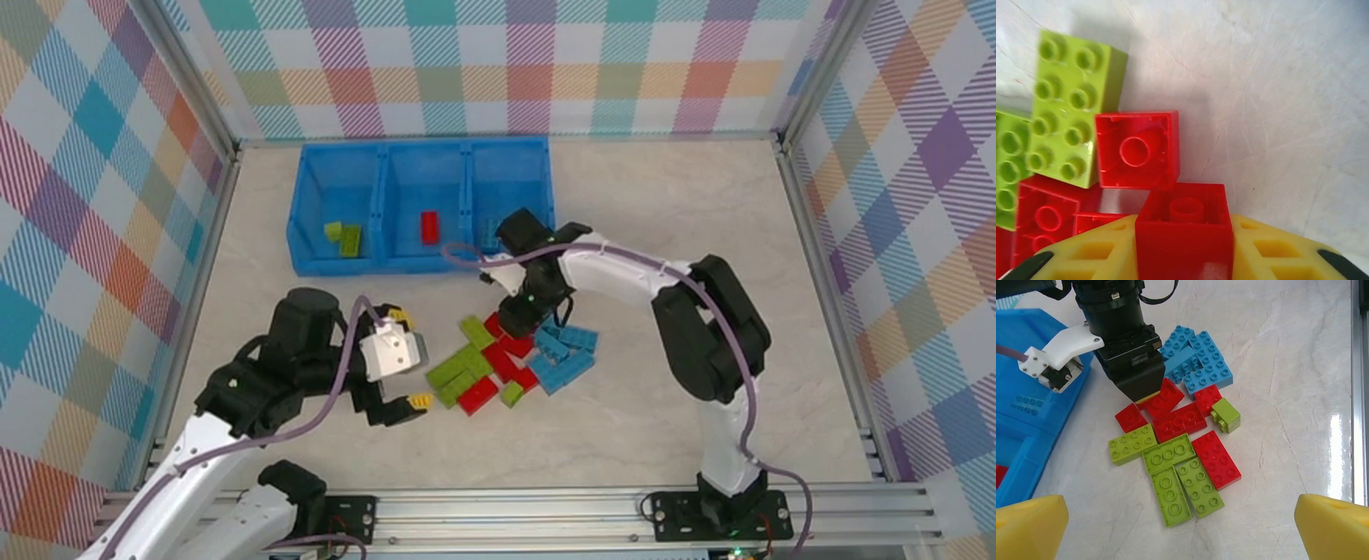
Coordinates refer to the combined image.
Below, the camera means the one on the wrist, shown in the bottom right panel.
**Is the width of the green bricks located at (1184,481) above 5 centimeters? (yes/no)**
No.

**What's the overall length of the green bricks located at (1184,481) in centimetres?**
6.3 centimeters.

